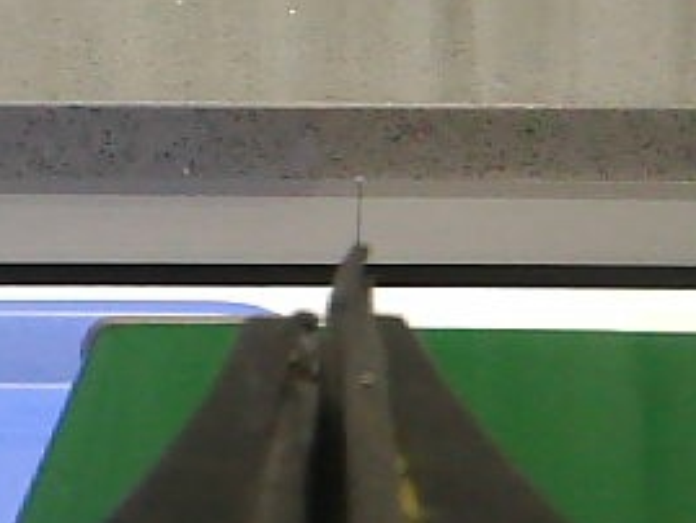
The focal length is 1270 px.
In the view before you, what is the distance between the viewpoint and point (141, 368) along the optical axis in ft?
1.40

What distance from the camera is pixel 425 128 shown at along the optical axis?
0.61m

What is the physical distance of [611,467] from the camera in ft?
1.24

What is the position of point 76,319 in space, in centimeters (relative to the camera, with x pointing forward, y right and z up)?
(54.3, -11.5, -2.4)

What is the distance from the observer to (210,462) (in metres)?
0.09

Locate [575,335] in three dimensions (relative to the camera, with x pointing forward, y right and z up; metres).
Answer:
(0.446, 0.078, -0.025)

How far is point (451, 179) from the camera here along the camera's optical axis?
0.62m

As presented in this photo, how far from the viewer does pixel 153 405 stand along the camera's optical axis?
0.41 metres

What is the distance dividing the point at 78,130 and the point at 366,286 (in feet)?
1.66

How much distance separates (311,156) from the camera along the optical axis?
61.7 cm

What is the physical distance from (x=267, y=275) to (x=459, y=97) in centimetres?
13.4

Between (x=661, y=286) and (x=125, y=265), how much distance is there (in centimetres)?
27.1

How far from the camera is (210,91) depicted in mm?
620

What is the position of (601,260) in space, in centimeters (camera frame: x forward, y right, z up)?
(64.5, 12.7, 0.1)

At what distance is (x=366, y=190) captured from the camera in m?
0.63

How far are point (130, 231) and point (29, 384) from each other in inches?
4.57
